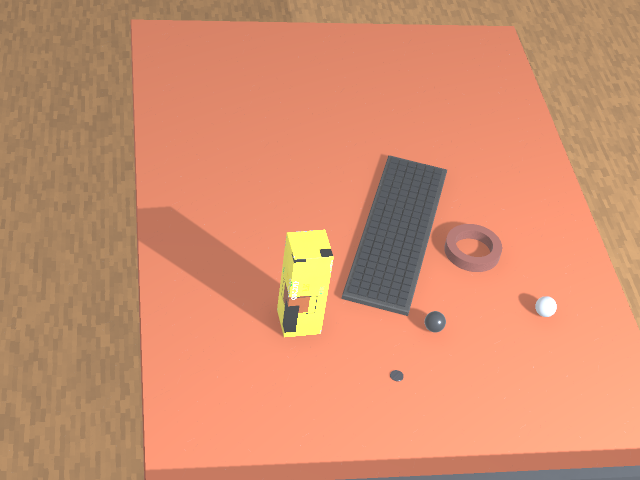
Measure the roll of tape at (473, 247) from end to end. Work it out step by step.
Physical span ≈ 11.0 cm
Edge pixels: (446, 239), (499, 256)
Apparent span = √((499 − 446)² + (256 − 239)²) = 56 px
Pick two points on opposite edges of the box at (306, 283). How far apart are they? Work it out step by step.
Physical span ≈ 8.7 cm
Edge pixels: (281, 280), (328, 286)
Apparent span = √((328 − 281)² + (286 − 280)²) = 47 px
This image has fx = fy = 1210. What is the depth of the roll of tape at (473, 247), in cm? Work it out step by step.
Depth = focal length × physical span ÷ apparent span = 1210 × 11.0 ÷ 56 = 237.7 cm
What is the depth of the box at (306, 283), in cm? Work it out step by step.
Depth = focal length × physical span ÷ apparent span = 1210 × 8.7 ÷ 47 = 224.0 cm
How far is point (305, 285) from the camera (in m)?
2.116
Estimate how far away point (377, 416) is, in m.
2.099
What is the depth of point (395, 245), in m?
2.384
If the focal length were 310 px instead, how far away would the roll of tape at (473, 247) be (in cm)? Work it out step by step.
Depth = focal length × physical span ÷ apparent span = 310 × 11.0 ÷ 56 = 60.9 cm
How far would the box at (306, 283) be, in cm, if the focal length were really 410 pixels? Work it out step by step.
Depth = focal length × physical span ÷ apparent span = 410 × 8.7 ÷ 47 = 75.9 cm
